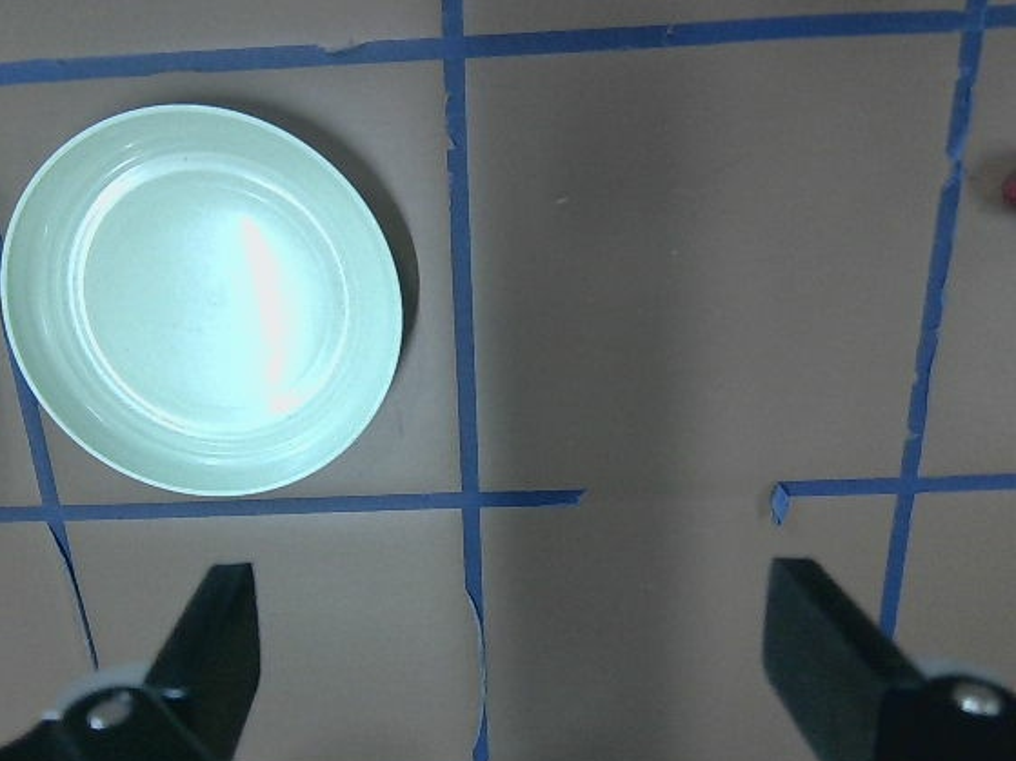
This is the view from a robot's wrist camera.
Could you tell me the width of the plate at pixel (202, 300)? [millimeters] 197 millimeters
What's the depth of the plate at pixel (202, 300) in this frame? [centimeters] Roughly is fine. 44 centimeters
